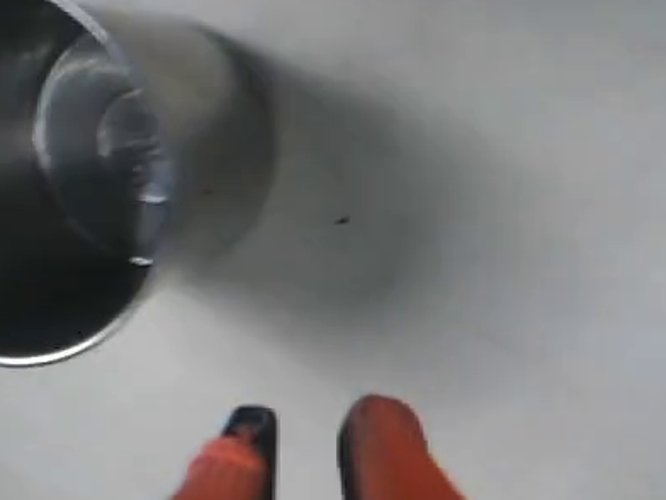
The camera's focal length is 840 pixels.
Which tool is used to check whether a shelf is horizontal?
A spirit level
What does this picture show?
A shiny metal container with something clear inside it lies on a pale surface, with two red and black gripper fingertips at the bottom edge.
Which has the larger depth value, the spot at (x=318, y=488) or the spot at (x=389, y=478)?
the spot at (x=318, y=488)
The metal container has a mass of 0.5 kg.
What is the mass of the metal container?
0.5 kg
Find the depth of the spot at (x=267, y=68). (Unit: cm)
23 cm
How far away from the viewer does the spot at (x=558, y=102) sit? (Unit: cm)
22 cm
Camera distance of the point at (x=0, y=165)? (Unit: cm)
23 cm
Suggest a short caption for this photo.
Gripper near a metal container
